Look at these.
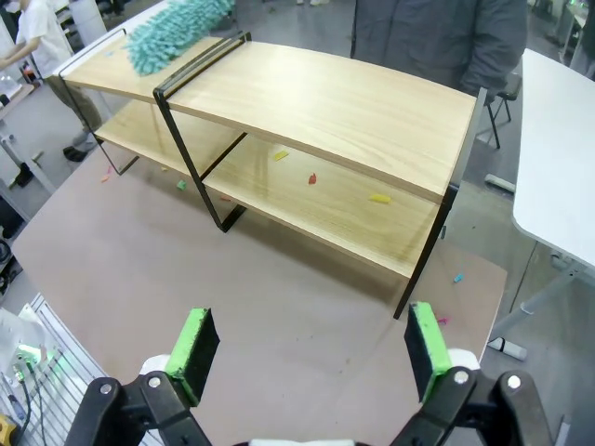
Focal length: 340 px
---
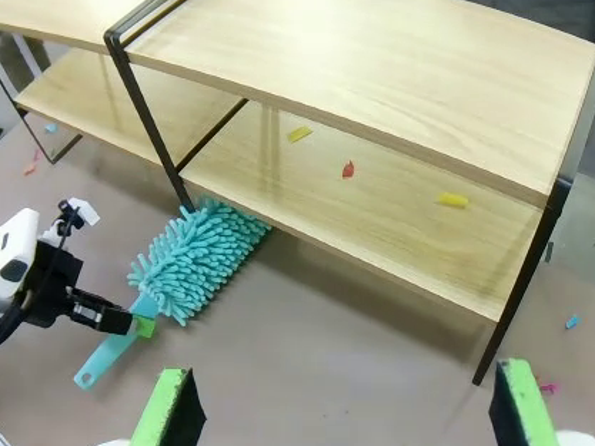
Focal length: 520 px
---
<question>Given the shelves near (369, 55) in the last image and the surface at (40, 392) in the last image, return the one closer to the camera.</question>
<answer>The shelves near (369, 55) in the last image.</answer>
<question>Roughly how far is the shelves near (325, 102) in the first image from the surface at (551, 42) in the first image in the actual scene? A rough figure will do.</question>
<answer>401 cm.</answer>
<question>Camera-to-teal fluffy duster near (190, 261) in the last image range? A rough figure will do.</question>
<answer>59 cm.</answer>
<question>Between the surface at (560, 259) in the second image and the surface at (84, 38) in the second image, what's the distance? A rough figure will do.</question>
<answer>147 cm.</answer>
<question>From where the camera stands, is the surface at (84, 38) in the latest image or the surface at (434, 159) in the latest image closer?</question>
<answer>The surface at (434, 159) in the latest image.</answer>
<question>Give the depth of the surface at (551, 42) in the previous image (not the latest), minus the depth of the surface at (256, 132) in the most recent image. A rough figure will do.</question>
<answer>187 cm.</answer>
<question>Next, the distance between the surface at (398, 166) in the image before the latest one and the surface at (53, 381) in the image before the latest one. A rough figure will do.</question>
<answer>84 cm.</answer>
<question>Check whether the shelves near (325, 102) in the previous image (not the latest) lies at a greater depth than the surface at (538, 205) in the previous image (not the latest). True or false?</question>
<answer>False.</answer>
